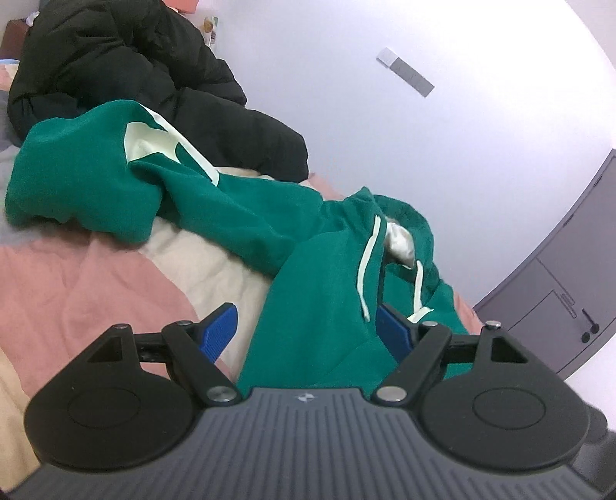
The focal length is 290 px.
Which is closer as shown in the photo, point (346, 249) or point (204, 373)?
point (204, 373)

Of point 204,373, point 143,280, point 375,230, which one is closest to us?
point 204,373

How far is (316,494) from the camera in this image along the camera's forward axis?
0.114ft

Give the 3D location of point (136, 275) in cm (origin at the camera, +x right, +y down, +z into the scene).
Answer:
(-16.1, 2.4, 23.0)

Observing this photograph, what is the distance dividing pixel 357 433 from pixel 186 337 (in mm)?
65

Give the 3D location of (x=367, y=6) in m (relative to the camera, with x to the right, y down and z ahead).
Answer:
(0.299, -1.304, 1.112)

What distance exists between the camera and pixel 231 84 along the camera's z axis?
65.6 centimetres

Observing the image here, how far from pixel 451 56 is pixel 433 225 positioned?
3.329 feet

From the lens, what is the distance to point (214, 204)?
1.055 feet

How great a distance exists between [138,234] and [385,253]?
50.2cm

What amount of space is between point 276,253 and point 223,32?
65.61 inches

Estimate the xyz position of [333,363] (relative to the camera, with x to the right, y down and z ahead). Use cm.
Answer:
(2.4, 12.8, 30.6)

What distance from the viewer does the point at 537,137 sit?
1216 millimetres

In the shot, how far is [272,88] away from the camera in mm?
1433

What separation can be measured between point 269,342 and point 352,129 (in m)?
1.44

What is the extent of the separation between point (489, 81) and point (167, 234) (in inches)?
67.05

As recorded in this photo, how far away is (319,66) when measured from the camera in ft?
4.37

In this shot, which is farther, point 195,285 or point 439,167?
point 439,167

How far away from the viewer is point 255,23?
1.25 meters

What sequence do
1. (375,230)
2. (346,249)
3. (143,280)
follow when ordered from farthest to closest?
1. (375,230)
2. (346,249)
3. (143,280)

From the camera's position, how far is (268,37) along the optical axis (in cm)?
128.2

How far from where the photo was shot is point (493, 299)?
1.59 meters

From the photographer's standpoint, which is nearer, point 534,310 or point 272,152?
point 272,152
